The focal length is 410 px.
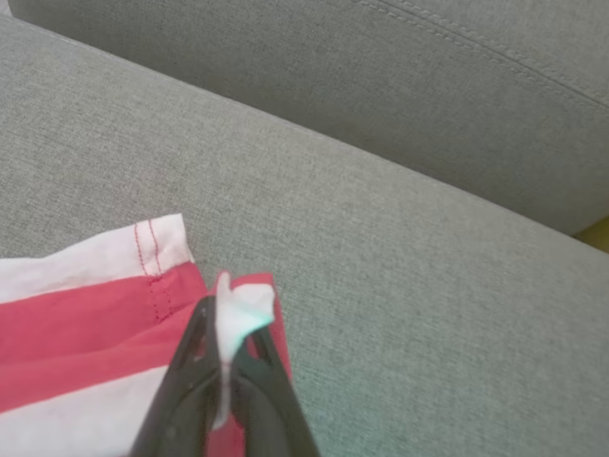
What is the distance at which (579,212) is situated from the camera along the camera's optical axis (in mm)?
376

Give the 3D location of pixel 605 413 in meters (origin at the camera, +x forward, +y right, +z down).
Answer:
(0.179, 0.120, 0.075)

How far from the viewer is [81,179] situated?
0.145 metres

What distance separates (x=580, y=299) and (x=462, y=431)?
9.1 cm

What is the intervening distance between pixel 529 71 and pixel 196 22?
0.221 metres

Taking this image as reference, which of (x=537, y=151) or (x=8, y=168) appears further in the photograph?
(x=537, y=151)

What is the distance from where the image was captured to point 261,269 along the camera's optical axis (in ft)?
0.500

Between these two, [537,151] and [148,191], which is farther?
[537,151]

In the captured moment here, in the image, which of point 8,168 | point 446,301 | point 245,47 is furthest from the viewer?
point 245,47

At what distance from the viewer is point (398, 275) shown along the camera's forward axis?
170 mm

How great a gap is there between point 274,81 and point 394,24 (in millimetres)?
85

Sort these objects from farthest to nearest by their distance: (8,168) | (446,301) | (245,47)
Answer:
1. (245,47)
2. (446,301)
3. (8,168)

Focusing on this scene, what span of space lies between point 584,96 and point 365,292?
241 millimetres

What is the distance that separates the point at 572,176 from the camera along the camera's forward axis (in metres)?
0.348

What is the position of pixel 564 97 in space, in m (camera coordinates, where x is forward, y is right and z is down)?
(0.310, 0.166, -0.083)

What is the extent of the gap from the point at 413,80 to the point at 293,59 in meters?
0.082

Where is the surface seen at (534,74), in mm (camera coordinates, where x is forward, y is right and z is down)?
(303, 144, -97)

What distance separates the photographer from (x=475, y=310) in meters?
0.176

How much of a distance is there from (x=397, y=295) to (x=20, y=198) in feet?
0.480

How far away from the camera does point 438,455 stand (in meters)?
0.145

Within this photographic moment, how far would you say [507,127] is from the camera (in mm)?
323

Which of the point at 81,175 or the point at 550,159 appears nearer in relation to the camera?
the point at 81,175

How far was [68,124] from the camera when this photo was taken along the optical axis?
0.505 ft
